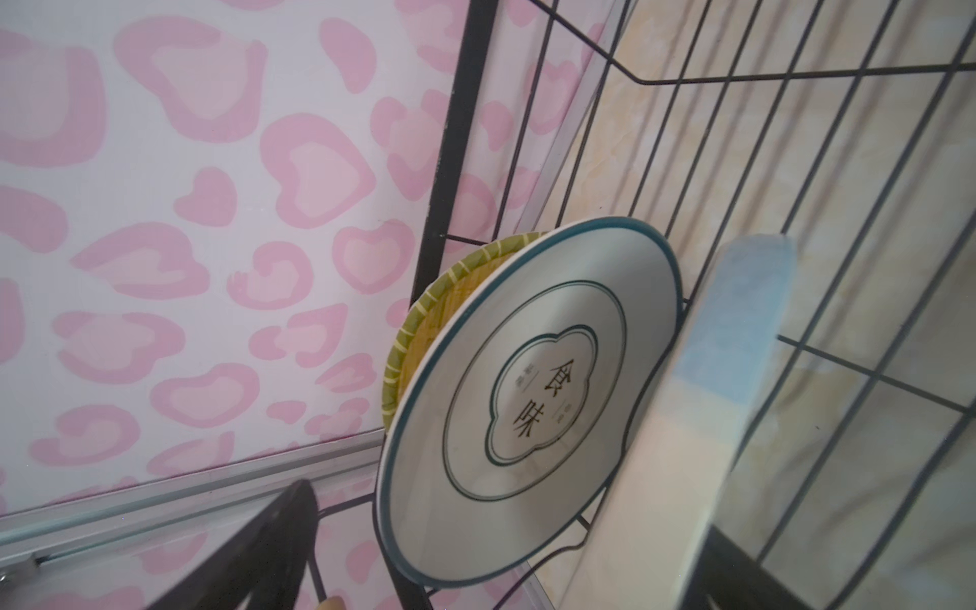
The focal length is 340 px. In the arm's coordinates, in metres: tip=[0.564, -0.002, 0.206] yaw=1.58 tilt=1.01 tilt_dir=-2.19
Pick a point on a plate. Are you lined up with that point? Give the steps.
Plate: at (526, 390)
Spot straight below the gripper: (710, 402)
Error right in the image ~ -0.050 m
Error up in the image ~ 0.013 m
Image right, in the arm's axes = (cos(yaw), sin(yaw)) = (cos(1.58), sin(1.58)) = (-0.009, 1.000)
Image up, in the arm's axes = (-sin(yaw), cos(yaw)) = (-1.000, -0.009)
Move = error right * image right + error up * image up = -0.050 * (-0.009, 1.000) + 0.013 * (-1.000, -0.009) = (-0.013, -0.050) m
Target = tip + move = (0.564, -0.002) + (-0.013, -0.050) = (0.551, -0.052) m
Length of the move = sqrt((-0.013)**2 + (-0.050)**2) = 0.052 m
Lined up (within 0.02 m)? 0.052 >= 0.02, so no
